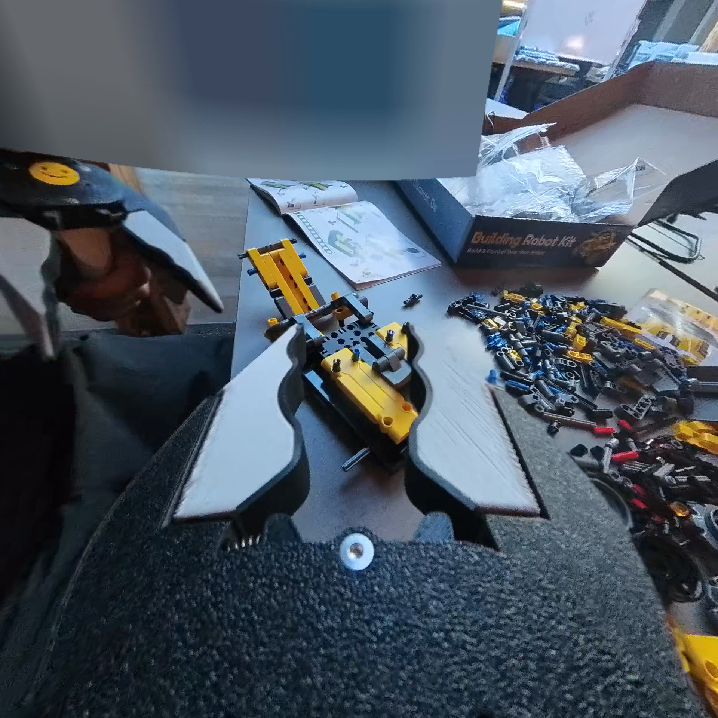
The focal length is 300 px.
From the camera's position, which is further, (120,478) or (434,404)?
(120,478)

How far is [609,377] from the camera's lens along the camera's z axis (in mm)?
259

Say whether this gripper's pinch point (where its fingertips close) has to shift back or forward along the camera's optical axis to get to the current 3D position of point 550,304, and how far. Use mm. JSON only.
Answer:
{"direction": "forward", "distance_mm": 175}

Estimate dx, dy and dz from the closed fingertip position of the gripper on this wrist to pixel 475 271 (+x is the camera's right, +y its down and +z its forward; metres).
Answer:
(0.142, -0.093, 0.215)

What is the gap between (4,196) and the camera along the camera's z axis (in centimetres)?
19.1

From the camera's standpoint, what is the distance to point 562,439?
0.720 feet

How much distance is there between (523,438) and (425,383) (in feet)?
0.105

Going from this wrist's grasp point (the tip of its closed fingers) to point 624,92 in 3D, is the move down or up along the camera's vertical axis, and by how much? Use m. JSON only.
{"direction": "up", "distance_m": 0.454}

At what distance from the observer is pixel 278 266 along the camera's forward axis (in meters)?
0.269

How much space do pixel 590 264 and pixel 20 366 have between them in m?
0.610

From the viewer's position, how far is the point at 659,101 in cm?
50.1

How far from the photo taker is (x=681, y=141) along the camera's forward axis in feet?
1.423

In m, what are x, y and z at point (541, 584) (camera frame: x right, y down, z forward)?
(0.029, 0.036, 0.048)

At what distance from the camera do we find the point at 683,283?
40.9 cm

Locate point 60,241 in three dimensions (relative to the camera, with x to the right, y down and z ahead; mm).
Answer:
(-219, -86, 221)

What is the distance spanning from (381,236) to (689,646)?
40.8 cm

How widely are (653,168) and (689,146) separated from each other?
0.180 m

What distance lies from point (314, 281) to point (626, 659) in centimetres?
31.2

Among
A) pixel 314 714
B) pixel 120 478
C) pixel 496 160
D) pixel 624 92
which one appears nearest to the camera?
pixel 314 714

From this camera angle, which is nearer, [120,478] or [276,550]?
[276,550]

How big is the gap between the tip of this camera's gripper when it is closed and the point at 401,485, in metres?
0.100

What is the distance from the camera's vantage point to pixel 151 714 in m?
0.036

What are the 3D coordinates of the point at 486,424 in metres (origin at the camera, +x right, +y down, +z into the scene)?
(0.035, 0.018, 0.082)

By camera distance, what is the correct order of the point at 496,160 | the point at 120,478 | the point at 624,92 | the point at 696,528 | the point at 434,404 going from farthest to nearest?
the point at 624,92 > the point at 496,160 > the point at 120,478 > the point at 696,528 > the point at 434,404

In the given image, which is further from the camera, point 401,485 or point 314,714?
point 401,485

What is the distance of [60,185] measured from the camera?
21.3cm

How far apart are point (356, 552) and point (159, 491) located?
1.73 inches
